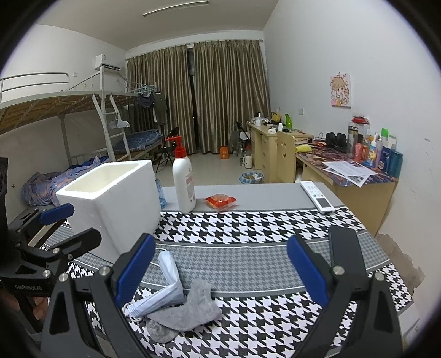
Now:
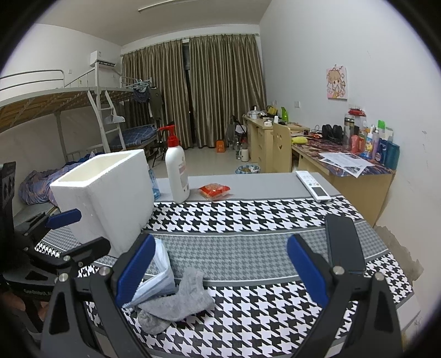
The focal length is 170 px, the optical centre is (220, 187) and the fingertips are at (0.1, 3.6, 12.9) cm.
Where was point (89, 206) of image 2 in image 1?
[97, 217]
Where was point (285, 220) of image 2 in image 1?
[289, 232]
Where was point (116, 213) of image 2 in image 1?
[124, 224]
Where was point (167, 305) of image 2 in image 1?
[176, 315]
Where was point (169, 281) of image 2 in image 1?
[178, 292]
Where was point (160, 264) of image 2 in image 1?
[169, 275]
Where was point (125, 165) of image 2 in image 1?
[134, 176]
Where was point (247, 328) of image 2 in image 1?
[252, 336]
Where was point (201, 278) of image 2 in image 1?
[209, 289]
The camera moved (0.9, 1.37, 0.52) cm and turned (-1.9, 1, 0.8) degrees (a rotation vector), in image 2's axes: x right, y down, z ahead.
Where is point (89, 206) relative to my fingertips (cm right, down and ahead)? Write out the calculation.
In image 1: (97, 217)
Lens distortion: too large to triangulate
Depth ≈ 20.1 cm
Right of the camera ≈ -20.1 cm
Down from the camera ≈ 2.8 cm
From the fingertips = (right, down, depth) - fingertips = (-20.1, 2.8, 20.1) - (0.1, 3.6, 12.9) = (-20.2, -0.8, 7.2) cm
Between the fingers? no
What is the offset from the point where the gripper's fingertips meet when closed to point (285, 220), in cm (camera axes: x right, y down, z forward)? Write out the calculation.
In image 1: (289, 232)
Lens distortion: small
Without the rotation = (289, 232) rotated by (1.9, -1, -0.8) degrees = (286, 225)
Disparity in y = 225 - 220 = 5 px, too small to triangulate
Depth ≈ 34.5 cm
Right of the camera ≈ 14.0 cm
Down from the camera ≈ 7.1 cm
From the fingertips = (right, down, depth) - fingertips = (14.0, 7.1, 34.5) - (0.1, 3.6, 12.9) = (13.9, 3.5, 21.6) cm
Between the fingers? no
